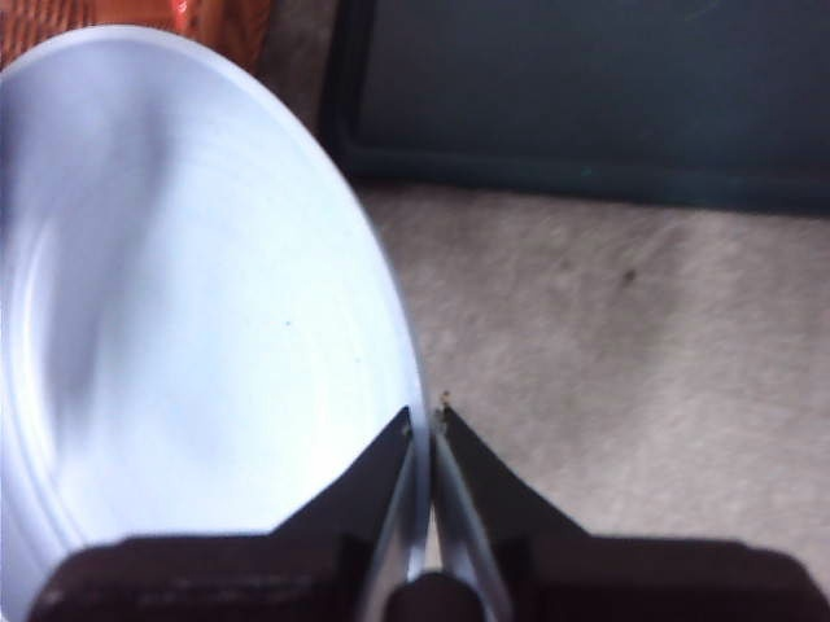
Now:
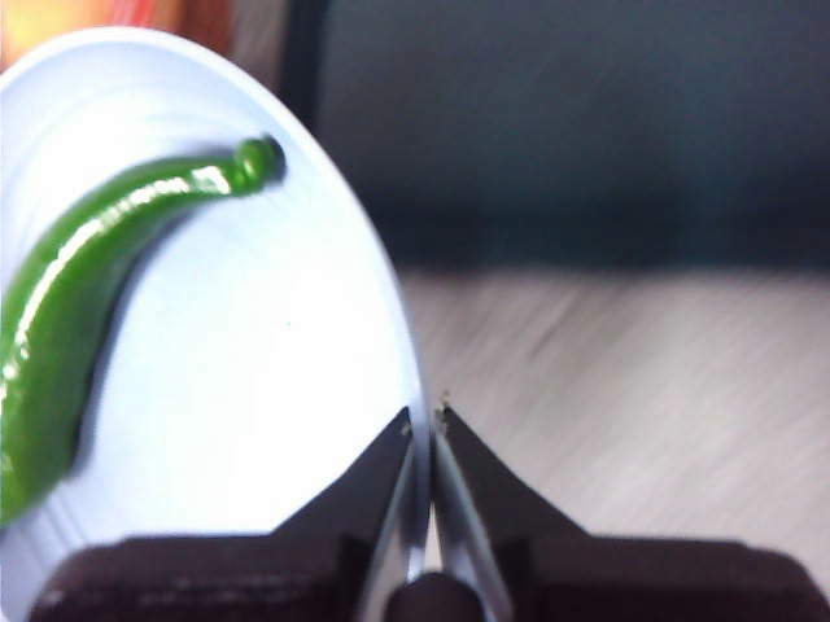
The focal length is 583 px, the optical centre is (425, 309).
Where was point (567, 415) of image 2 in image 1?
[651, 354]
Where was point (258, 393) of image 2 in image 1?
[353, 274]
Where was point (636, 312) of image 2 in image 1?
[746, 249]
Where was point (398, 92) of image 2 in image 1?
out of view
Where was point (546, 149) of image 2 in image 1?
[664, 59]
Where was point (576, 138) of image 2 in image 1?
[702, 48]
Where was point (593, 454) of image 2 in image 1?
[676, 398]
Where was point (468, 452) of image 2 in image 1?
on the gripper
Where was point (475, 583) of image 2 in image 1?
on the gripper
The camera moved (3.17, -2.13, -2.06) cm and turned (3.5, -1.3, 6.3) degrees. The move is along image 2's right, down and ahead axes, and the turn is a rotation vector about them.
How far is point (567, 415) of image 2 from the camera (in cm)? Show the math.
Match in image 1: (651, 354)
Lens distortion: small
Corrected for the turn = (651, 354) rotated by (-3.5, 1.3, -6.3) degrees = (673, 364)
Shift in x = 673 − 567 = 106 px
Pixels from centre = 673 − 425 = 248 px
Depth = (focal length × move right − pixels from centre × move ahead) ÷ shift = (583 × 3.17 − 248 × (-2.06)) ÷ 106 = (1848.11 − (-510.88)) ÷ 106 = 2358.99 ÷ 106 = 22.3 cm
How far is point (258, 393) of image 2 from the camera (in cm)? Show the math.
Match in image 1: (353, 274)
Lens distortion: small
Corrected for the turn = (353, 274) rotated by (-3.5, 1.3, -6.3) degrees = (365, 317)
Shift in x = 365 − 258 = 107 px
Pixels from centre = 365 − 425 = -60 px
Depth = (focal length × move right − pixels from centre × move ahead) ÷ shift = (583 × 3.17 − (-60) × (-2.06)) ÷ 107 = (1848.11 − 123.6) ÷ 107 = 1724.51 ÷ 107 = 16.1 cm
